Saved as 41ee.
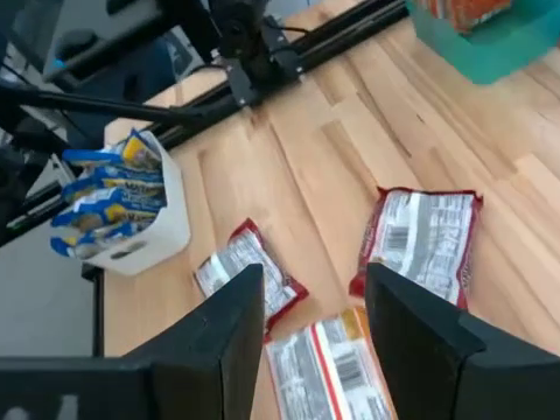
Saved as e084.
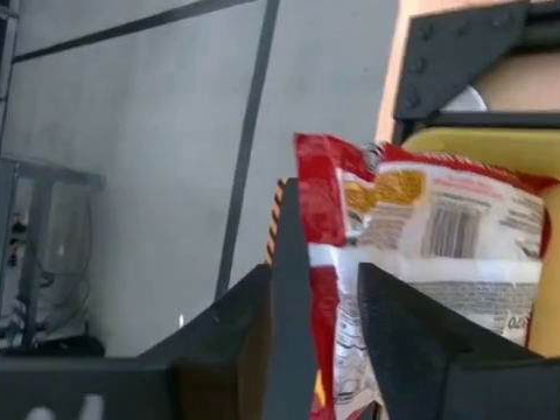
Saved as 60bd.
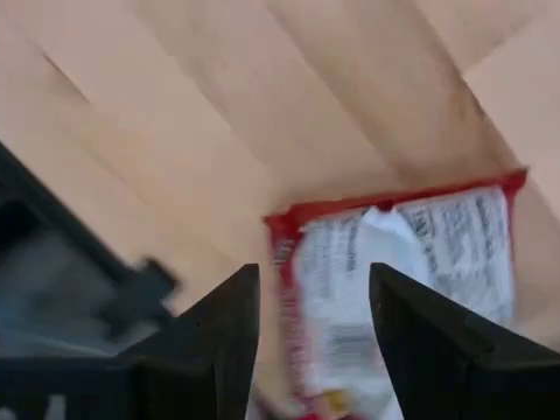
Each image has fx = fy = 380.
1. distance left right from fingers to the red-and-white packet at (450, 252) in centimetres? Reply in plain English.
Best guess: 6.1 cm right.
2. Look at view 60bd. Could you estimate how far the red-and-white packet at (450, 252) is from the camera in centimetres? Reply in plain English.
16.0 cm.
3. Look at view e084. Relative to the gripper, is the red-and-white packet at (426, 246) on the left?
No
